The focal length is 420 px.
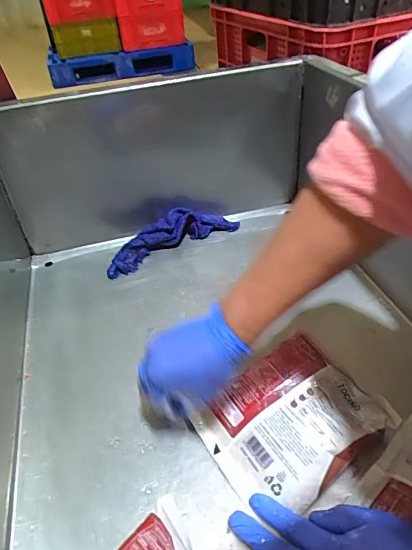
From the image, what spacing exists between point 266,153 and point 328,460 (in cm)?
48.1

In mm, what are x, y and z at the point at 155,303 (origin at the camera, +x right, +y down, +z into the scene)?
(-70, 40, 580)

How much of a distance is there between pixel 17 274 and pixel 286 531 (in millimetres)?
500

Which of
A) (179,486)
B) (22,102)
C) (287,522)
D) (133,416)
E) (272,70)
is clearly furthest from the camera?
(272,70)

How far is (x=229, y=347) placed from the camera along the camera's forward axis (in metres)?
0.355

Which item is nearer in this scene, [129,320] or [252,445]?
[252,445]

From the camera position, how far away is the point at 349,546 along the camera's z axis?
1.017 ft

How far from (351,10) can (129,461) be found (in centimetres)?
81.3

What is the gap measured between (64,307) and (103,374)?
133mm

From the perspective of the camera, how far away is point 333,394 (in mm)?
416

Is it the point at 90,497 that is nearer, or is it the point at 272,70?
the point at 90,497

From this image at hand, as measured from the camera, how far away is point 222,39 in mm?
1068

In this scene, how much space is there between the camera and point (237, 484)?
38.6 centimetres

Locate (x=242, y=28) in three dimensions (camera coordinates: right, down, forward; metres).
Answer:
(0.084, -0.562, 0.958)

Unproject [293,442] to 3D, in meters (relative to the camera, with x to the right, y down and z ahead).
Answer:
(0.080, 0.154, 0.386)

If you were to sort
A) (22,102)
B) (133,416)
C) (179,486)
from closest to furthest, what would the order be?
1. (179,486)
2. (133,416)
3. (22,102)

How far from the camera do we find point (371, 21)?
0.775m

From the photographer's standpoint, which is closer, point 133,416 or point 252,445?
point 252,445

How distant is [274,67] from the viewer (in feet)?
1.951

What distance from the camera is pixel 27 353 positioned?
515 millimetres

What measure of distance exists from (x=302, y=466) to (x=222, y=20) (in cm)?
102.7

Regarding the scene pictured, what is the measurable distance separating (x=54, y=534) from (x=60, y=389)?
153mm

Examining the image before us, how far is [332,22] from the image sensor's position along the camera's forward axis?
2.462 feet
